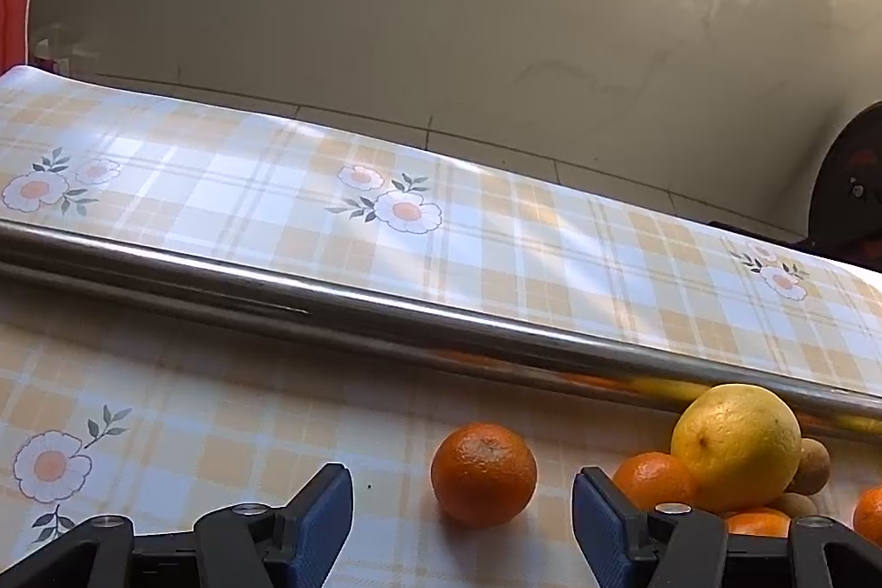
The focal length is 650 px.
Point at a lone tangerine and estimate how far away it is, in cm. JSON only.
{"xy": [482, 474], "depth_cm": 22.1}
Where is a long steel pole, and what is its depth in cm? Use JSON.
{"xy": [297, 295], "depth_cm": 26.1}
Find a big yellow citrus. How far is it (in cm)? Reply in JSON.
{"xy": [735, 447], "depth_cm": 23.6}
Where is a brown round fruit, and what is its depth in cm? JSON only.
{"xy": [812, 467], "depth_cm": 27.6}
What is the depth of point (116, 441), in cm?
22.0
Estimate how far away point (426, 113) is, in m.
1.395
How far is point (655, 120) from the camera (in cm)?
138.5
